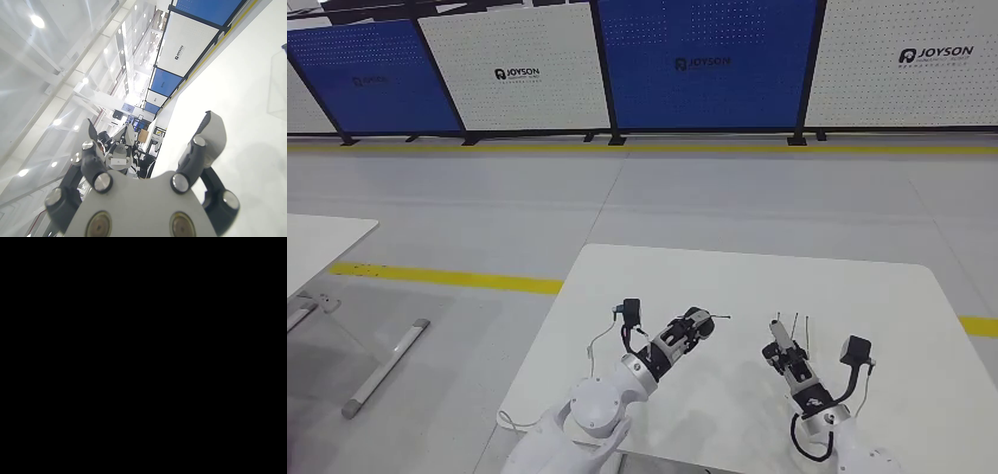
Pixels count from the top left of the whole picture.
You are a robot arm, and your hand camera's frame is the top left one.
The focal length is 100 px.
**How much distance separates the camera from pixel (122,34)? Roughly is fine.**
About 14 ft.

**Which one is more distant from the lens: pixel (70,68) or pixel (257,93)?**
Pixel (70,68).

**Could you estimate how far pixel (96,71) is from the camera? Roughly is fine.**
About 12 ft.

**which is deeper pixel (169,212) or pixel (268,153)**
Pixel (268,153).

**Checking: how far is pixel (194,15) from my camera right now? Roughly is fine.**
About 5 ft.

